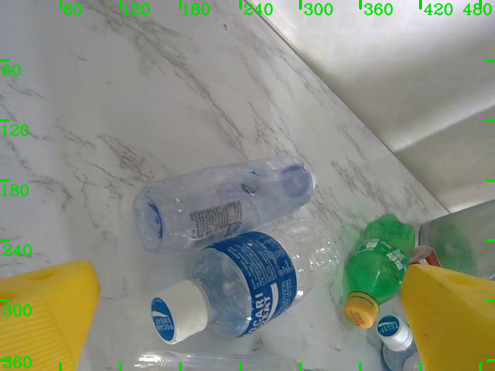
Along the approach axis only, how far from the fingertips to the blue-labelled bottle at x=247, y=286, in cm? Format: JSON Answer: {"result_cm": 5.9}
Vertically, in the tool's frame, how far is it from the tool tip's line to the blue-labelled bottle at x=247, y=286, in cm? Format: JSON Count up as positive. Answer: {"up_cm": -6.9}
